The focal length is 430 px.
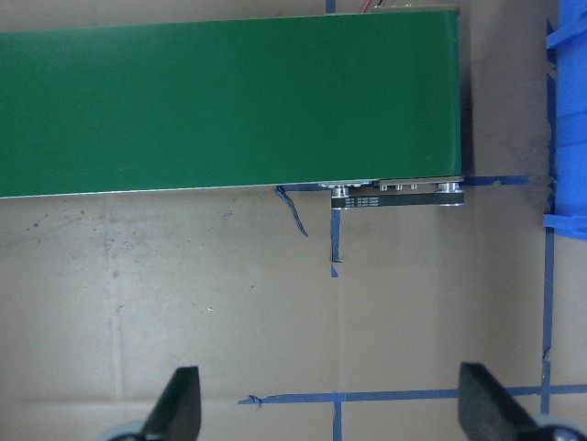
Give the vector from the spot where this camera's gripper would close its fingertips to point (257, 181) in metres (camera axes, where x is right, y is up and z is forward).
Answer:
(-0.047, 0.094, 0.233)

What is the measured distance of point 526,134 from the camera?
462 mm

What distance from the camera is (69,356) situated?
1.569 feet

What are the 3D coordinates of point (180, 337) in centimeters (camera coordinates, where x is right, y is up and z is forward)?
(-12.9, -13.1, 47.7)

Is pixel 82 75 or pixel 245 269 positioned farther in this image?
pixel 245 269

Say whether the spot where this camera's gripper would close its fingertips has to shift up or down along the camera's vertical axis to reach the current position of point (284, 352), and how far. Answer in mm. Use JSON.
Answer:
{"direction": "down", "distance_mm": 90}

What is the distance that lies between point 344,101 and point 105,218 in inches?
11.19

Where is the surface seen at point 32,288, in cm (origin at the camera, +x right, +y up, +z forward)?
(-29.1, -7.5, 47.2)

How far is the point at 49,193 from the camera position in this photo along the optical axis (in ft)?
1.284

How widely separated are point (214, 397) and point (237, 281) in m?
0.135

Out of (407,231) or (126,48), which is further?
(407,231)

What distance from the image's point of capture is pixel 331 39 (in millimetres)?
387

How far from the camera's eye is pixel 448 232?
1.540 ft

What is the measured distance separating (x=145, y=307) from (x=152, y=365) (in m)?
0.067

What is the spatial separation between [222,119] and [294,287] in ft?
0.645

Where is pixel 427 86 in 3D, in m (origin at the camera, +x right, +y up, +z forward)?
(0.121, 0.122, 0.390)

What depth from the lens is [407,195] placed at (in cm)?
40.2

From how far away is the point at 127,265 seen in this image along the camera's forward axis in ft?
1.543

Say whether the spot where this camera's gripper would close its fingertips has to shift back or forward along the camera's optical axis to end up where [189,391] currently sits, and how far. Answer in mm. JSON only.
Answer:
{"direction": "back", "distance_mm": 28}

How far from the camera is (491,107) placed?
459 mm

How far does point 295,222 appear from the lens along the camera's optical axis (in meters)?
0.468

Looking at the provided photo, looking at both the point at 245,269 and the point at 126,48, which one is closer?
the point at 126,48

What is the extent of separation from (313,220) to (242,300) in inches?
4.69

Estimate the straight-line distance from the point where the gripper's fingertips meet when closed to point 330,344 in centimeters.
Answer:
32.9

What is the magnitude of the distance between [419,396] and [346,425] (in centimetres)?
9.0
